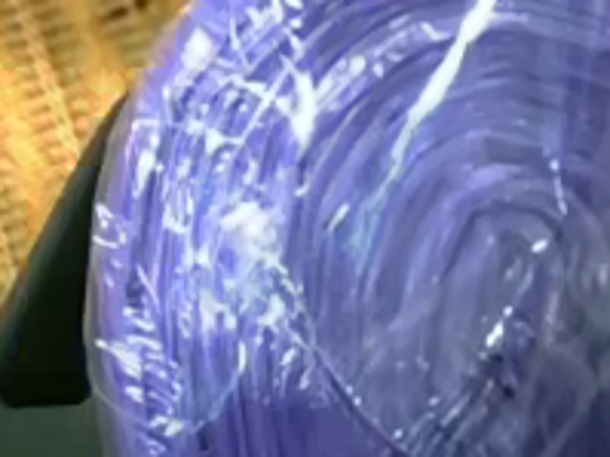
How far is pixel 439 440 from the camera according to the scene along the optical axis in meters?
0.074

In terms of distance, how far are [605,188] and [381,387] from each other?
22 millimetres

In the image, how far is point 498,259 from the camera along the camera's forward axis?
72 mm

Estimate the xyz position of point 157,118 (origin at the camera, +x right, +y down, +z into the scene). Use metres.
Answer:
(-0.011, -0.008, 0.075)

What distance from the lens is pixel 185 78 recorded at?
7.4cm

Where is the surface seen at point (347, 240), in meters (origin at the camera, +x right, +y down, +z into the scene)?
(0.003, 0.001, 0.073)

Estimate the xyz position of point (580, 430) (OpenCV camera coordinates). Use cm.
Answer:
(2.0, 1.5, 7.3)

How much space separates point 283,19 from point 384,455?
0.108 ft

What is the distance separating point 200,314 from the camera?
7.4 centimetres

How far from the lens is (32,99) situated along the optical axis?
29.6 centimetres

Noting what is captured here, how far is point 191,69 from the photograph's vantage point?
74 millimetres

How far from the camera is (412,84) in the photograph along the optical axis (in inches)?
2.82

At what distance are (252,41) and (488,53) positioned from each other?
0.057 ft

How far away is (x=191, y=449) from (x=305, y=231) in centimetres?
1.8

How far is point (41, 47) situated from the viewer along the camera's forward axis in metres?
0.295

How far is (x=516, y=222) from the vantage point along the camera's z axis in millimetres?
72
